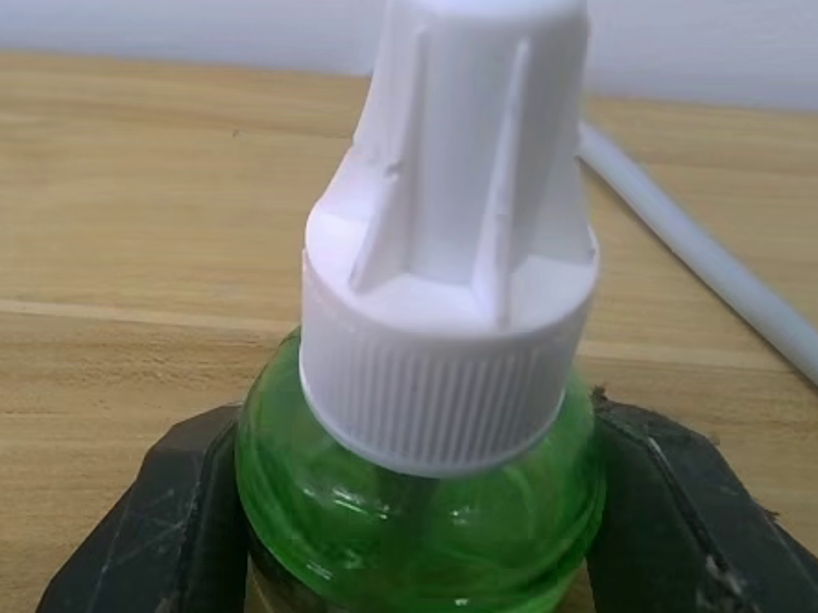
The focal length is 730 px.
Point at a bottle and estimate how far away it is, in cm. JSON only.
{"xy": [421, 473], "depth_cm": 6.6}
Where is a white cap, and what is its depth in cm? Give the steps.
Position in the image: (451, 255)
Opposite edges: (316, 205), (585, 214)
Span in the image = sqrt((585 - 316)^2 + (214 - 205)^2) = 269 px
True span: about 2.2 cm
Depth = focal length * true span / span in the image = 730 * 2.2 / 269 = 6.0 cm
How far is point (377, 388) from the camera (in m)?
0.062
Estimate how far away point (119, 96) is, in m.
0.183
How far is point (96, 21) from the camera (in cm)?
20.7
